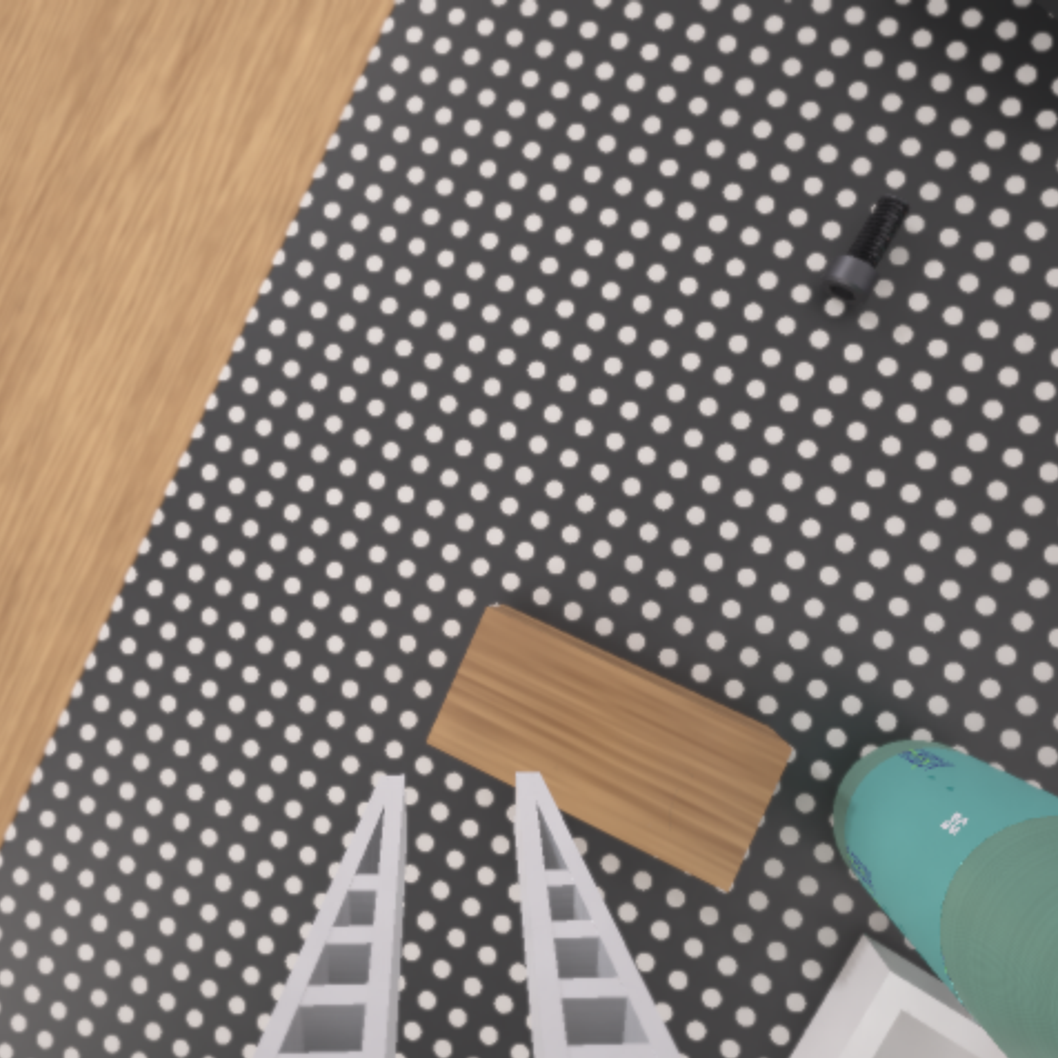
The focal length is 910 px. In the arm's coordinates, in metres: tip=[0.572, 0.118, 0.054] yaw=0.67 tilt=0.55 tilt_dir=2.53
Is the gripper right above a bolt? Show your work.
Bolt: pixel (865, 254)
Going straight down, the gripper lands at: (523, 715)
Offset right in the image ≈ 0.104 m
Offset up in the image ≈ 0.134 m
Image right, in the arm's axes = (cos(yaw), sin(yaw)) = (cos(0.67), sin(0.67)) = (0.784, 0.621)
Image up, in the arm's axes = (-sin(yaw), cos(yaw)) = (-0.621, 0.784)
Move = offset right × image right + offset up × image up = 0.104 × (0.784, 0.621) + 0.134 × (-0.621, 0.784) = (-0.002, 0.170) m
Target = tip + move = (0.572, 0.118) + (-0.002, 0.170) = (0.570, 0.288) m
Distance to move = √((-0.002)² + 0.170²) = 0.170 m
Lined up (within 0.02 m)? 0.170 ≥ 0.02, so no
